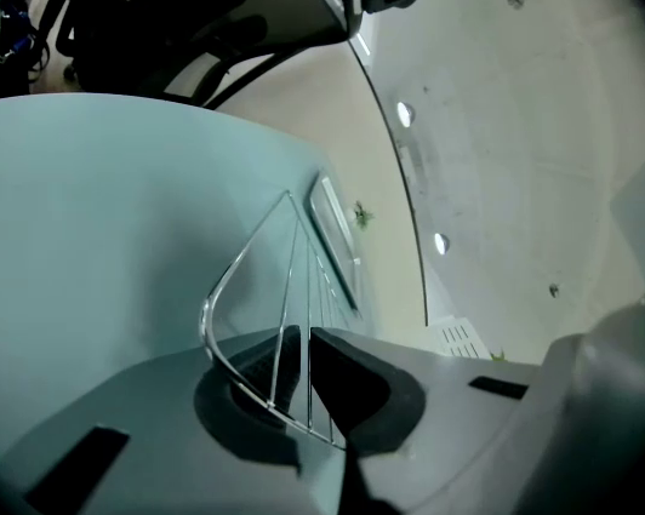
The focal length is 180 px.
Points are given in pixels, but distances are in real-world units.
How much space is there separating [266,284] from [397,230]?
2.198 feet

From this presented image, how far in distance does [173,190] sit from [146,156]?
24 mm

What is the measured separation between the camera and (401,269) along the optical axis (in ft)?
2.60

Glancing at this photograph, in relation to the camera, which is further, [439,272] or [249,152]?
[439,272]

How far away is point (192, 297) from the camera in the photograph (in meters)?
0.10

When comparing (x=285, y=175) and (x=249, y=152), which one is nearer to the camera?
(x=249, y=152)

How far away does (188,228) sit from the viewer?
3.37 inches

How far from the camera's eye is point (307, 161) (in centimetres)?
33.6

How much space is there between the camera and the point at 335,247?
1.241 ft

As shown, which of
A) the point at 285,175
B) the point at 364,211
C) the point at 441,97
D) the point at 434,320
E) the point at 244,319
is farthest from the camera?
the point at 434,320

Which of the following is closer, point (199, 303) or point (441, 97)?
point (199, 303)

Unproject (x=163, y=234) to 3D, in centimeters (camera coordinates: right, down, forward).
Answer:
(-7.8, -1.0, 7.1)

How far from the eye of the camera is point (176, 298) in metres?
0.07

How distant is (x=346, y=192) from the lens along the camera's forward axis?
2.182 feet

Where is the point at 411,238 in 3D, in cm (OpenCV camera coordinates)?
(36.3, -7.3, 71.5)

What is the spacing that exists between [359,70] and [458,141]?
152.36 inches

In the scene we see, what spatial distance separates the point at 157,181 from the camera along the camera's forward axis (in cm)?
6.8

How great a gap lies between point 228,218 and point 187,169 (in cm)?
4.4

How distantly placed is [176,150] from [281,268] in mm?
129

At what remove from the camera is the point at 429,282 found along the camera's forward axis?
4.74 m

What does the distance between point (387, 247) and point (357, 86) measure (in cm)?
62.1

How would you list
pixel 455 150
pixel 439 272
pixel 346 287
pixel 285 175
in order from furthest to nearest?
1. pixel 439 272
2. pixel 455 150
3. pixel 346 287
4. pixel 285 175

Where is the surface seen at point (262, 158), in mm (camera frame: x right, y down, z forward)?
(-65, -109, 176)
